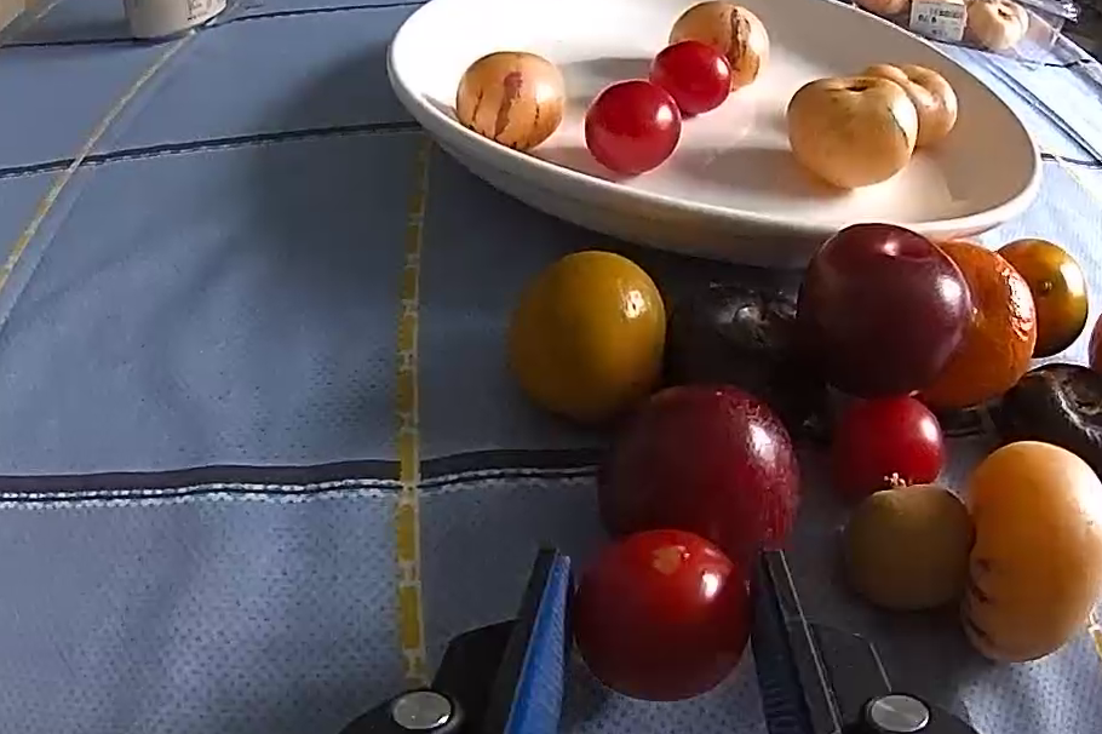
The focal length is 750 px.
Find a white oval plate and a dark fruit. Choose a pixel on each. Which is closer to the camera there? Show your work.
White oval plate: at (756, 222), depth ~ 18.2 cm
Dark fruit: at (884, 304), depth ~ 15.0 cm
Comparison: 15.0 < 18.2
Closer: dark fruit
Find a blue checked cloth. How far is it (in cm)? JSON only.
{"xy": [42, 457], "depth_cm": 14.3}
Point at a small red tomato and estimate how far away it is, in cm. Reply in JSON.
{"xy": [661, 620], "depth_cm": 11.1}
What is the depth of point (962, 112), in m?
0.299
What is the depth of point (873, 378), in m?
0.155
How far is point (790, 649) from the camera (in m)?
0.094
